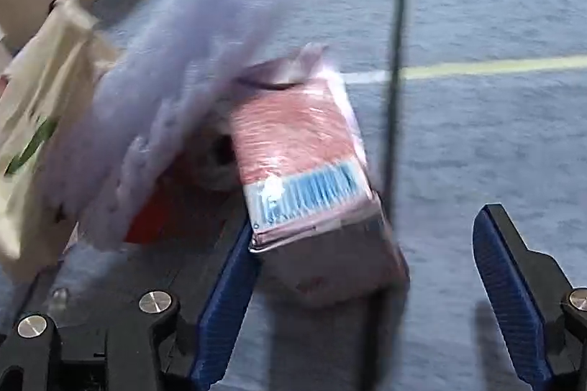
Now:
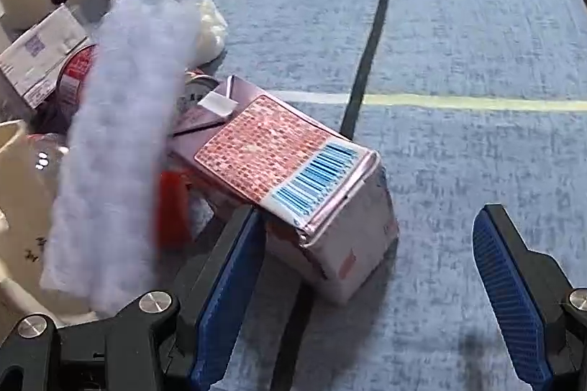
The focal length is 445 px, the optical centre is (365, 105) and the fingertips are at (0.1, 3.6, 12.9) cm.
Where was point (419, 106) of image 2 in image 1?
[462, 74]
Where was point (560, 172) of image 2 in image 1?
out of view
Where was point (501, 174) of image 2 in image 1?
[558, 134]
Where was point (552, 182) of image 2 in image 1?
out of view
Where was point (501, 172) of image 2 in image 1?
[557, 132]
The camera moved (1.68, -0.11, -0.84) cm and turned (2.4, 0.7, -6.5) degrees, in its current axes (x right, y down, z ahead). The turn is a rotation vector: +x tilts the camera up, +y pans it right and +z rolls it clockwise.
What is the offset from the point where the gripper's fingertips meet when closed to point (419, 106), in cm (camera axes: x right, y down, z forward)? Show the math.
In image 1: (462, 74)
Lens distortion: small
Without the rotation = (462, 74) rotated by (-2.4, -0.7, 6.5) degrees = (458, 104)
Shift in x = 458 − 419 = 39 px
Pixels from centre = 458 − 365 = 93 px
Depth = (focal length × move right − pixels from centre × move ahead) ÷ shift = (445 × 1.68 − 93 × (-0.84)) ÷ 39 = (747.6 − (-78.12)) ÷ 39 = 825.72 ÷ 39 = 21.2 cm
Right of the camera = (x − centre x) × depth ÷ focal length = (419 − 365) × 21.2 ÷ 445 = 2.6 cm
Down from the camera = (y − centre y) × depth ÷ focal length = (106 − 105) × 21.2 ÷ 445 = 0.0 cm
Offset = (right, down, depth) − fingertips = (2.6, 0.0, 21.2) − (0.1, 3.6, 12.9) = (2.5, -3.6, 8.3) cm
Between the fingers? no
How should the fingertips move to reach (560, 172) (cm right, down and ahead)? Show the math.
In image 1: out of view, so can't triangulate
Depth by eye ≈ 16.9 cm
Right of the camera ≈ 8.0 cm
Down from the camera ≈ 2.8 cm
Offset = (right, down, depth) − fingertips = (8.0, 2.8, 16.9) − (0.1, 3.6, 12.9) = (7.9, -0.8, 4.0) cm
Between the fingers? no
